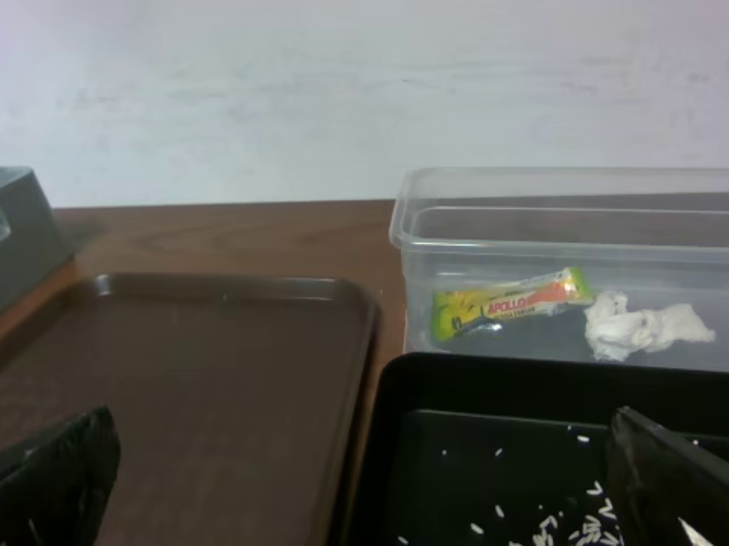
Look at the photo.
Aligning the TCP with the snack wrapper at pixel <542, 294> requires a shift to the right.
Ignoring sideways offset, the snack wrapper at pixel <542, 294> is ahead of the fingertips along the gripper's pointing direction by 24cm.
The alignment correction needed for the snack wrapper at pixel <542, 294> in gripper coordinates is 13cm right and 9cm down.
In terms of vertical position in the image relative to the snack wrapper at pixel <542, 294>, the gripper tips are further down.
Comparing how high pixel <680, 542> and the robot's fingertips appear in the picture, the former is lower.
